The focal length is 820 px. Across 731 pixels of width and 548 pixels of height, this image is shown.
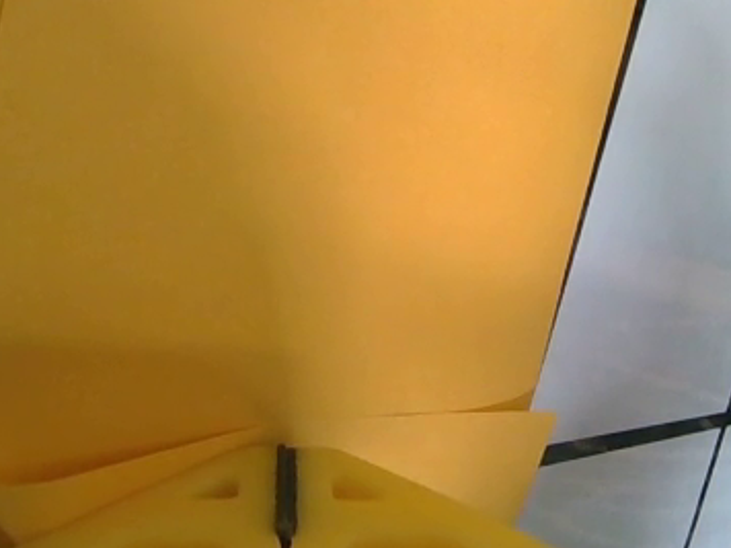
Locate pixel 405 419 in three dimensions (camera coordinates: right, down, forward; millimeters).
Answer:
(5, 19, 113)

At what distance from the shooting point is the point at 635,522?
18.9cm

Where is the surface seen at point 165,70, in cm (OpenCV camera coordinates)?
(-1.8, -1.8, 7.0)

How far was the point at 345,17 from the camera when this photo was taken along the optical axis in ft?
0.274

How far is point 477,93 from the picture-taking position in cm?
10.3

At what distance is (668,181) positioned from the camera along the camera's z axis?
15.1 cm

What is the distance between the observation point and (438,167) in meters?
0.102

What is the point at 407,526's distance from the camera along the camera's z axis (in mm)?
76

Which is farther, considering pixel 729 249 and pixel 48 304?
pixel 729 249

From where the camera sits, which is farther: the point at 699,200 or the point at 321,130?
the point at 699,200

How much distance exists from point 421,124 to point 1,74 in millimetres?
52

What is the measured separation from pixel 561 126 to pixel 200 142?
6.3cm

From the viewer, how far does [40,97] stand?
2.44 inches

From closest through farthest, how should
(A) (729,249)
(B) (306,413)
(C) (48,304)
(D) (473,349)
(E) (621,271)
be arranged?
1. (C) (48,304)
2. (B) (306,413)
3. (D) (473,349)
4. (E) (621,271)
5. (A) (729,249)

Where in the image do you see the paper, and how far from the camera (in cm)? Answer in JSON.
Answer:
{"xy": [317, 66], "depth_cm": 8.3}

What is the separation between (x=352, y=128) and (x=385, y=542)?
0.042m

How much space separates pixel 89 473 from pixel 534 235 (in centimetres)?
7.3

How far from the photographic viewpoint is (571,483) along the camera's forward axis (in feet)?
0.519
